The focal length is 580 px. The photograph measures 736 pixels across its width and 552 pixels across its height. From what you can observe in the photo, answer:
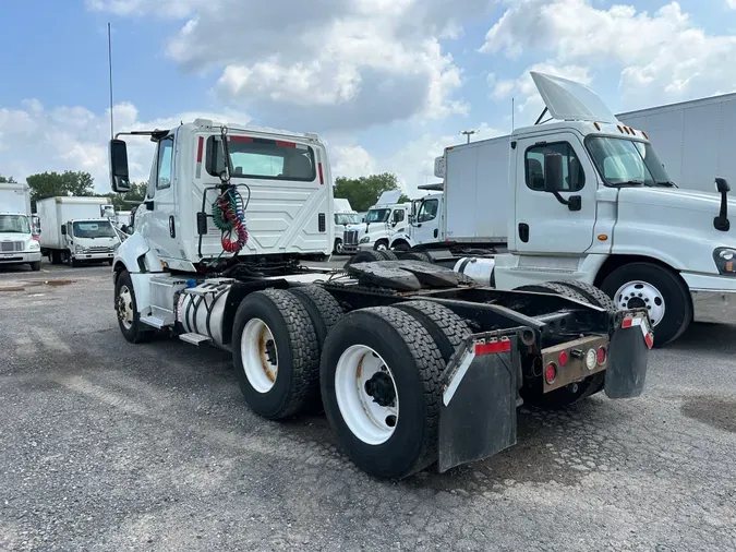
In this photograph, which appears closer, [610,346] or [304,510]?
[304,510]

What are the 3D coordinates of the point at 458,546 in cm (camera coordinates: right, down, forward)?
(43, 129, 278)

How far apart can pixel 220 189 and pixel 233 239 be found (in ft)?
1.87

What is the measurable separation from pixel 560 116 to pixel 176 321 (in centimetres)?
562

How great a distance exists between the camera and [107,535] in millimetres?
2930

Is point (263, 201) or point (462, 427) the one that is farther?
point (263, 201)

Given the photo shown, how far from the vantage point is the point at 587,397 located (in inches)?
184

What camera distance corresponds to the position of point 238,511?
3.14 m

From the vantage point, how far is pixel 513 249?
26.8 ft

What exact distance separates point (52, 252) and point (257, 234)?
907 inches

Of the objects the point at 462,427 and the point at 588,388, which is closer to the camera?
the point at 462,427

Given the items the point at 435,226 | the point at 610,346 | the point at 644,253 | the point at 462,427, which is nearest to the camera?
the point at 462,427

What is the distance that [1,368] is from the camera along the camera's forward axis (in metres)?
6.37

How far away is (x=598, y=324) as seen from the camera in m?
4.04

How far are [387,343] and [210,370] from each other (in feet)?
10.9

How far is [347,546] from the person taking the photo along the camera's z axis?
2807 mm

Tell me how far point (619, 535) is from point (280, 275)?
4709 millimetres

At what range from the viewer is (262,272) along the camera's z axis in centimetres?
680

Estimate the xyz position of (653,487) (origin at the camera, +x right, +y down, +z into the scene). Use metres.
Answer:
(1.66, 1.22, 3.38)

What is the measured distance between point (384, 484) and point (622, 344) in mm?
1875

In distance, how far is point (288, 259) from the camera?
24.2 ft

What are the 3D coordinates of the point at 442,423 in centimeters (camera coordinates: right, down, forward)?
(38, 75, 297)

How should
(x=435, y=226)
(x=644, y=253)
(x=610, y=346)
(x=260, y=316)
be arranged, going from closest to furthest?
(x=610, y=346), (x=260, y=316), (x=644, y=253), (x=435, y=226)
